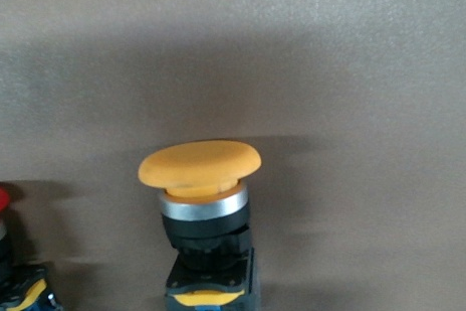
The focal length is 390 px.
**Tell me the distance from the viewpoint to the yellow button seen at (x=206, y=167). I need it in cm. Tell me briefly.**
12.3 cm or so.

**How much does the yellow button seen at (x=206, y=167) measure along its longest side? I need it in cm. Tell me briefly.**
About 4.1 cm.

